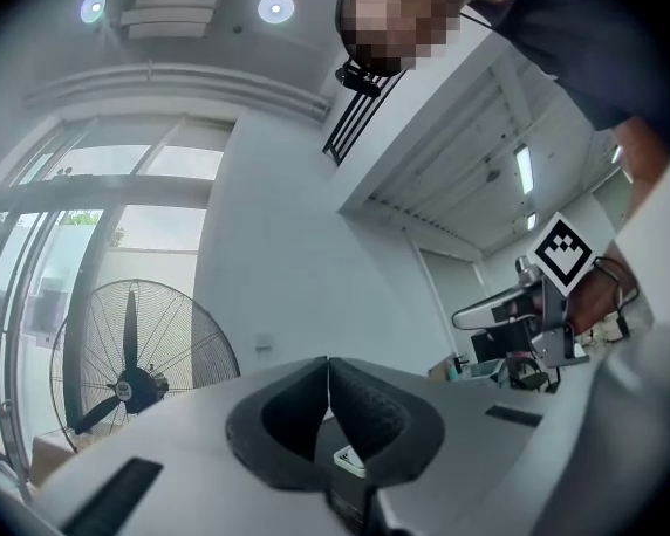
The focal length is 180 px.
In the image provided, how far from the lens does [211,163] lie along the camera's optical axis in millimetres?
1607

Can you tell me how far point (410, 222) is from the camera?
2.541 meters

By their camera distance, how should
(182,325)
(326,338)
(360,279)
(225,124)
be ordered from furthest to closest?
(225,124) > (360,279) > (326,338) > (182,325)

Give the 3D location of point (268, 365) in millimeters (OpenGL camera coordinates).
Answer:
(-366, -552, -870)

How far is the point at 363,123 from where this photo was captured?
1.833m

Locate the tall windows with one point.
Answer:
(106, 213)

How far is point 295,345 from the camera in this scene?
3.298 feet

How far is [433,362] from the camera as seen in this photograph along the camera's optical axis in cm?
157.0

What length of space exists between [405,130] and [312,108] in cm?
281.4

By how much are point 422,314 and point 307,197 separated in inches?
70.53

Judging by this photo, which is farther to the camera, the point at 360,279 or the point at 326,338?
the point at 360,279

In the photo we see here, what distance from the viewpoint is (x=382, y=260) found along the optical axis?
1895 millimetres

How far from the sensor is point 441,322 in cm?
198.5

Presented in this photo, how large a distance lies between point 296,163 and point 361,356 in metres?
2.214

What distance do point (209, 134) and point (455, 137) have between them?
10.603ft

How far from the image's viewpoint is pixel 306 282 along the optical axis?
4.137ft

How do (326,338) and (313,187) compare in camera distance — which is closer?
(326,338)

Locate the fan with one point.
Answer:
(128, 377)

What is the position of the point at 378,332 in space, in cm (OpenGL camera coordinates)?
(36.5, -53.7, -138.5)
